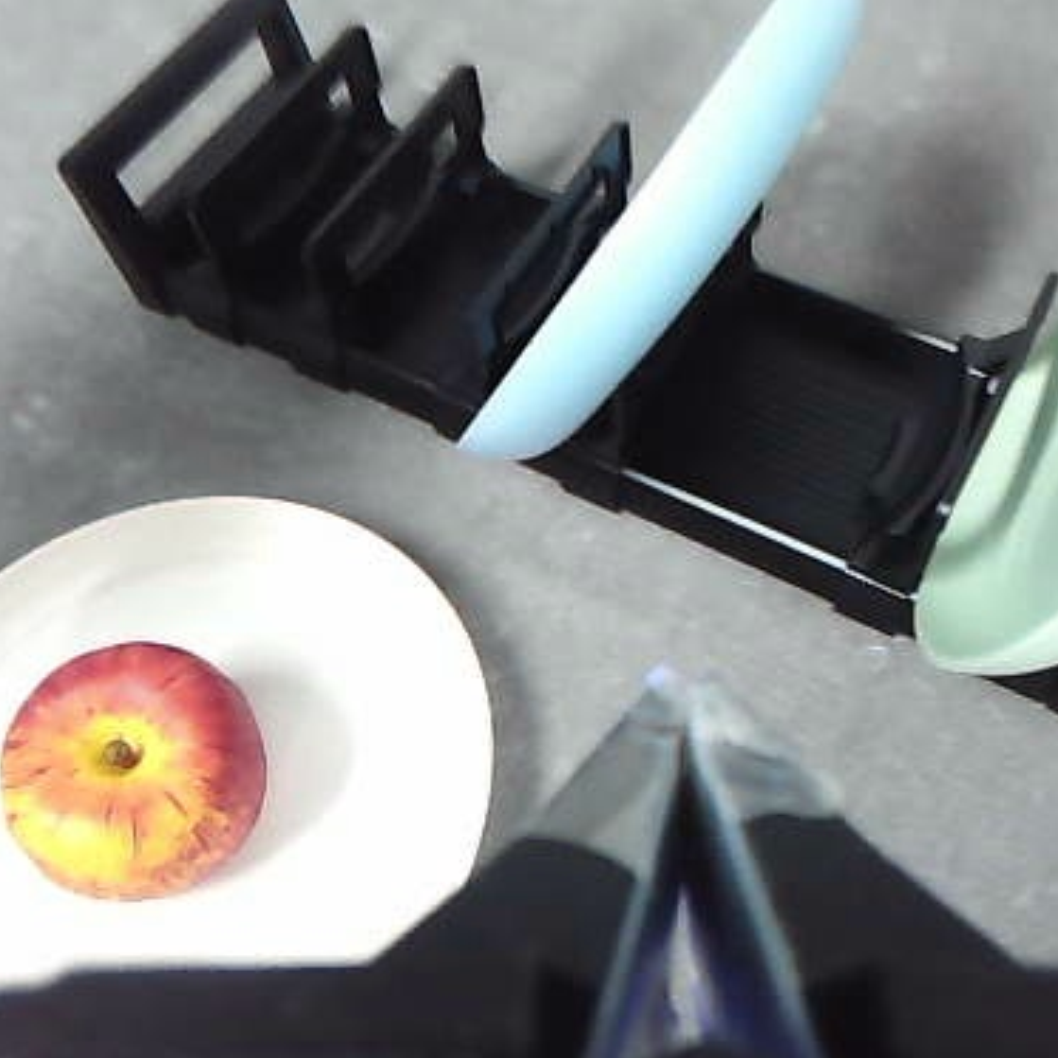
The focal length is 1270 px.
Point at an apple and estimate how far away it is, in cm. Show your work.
Location: (131, 750)
Opposite edges: (133, 642), (133, 897)
Span in the image = 897 - 642 = 255 px
Physical span ≈ 7.0 cm
Distance = focal length · physical span / span in the image = 1270 · 7.0 / 255 = 34.9 cm
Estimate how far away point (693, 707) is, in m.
0.12
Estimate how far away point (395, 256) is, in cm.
50.2
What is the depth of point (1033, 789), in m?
0.40
